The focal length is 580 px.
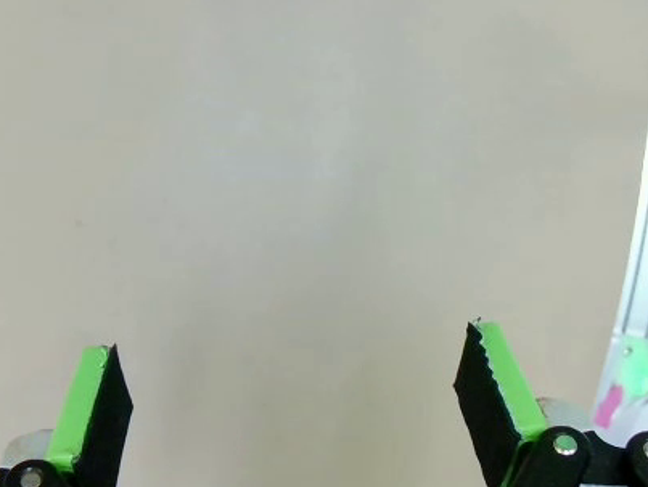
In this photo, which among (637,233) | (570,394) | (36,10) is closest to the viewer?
(36,10)

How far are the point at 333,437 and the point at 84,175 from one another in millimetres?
219

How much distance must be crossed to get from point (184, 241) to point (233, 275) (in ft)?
0.115

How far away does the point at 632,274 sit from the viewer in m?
0.506

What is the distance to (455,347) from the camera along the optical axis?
1.135 feet

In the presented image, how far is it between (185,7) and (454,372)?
272 mm

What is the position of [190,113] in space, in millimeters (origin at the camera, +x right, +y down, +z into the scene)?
(-77, -76, 328)

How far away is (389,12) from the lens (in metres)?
0.332

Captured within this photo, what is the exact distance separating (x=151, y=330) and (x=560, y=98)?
290 millimetres

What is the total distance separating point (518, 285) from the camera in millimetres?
346

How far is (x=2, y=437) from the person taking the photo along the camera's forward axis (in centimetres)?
33.1

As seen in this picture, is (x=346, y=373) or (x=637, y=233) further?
(x=637, y=233)

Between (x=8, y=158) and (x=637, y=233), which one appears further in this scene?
(x=637, y=233)

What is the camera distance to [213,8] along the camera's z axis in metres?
0.326

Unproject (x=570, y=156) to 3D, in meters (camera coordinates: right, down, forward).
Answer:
(0.156, -0.052, 0.344)

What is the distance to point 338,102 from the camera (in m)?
0.333

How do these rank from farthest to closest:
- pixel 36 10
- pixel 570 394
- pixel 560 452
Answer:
pixel 570 394 > pixel 36 10 > pixel 560 452

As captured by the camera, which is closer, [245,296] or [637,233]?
[245,296]

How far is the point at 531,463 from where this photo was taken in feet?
0.307

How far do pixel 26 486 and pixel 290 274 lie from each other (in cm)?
25.5

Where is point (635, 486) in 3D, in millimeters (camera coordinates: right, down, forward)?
(58, 45, 90)

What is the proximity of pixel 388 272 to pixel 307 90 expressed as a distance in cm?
11.6

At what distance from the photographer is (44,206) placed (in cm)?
32.6
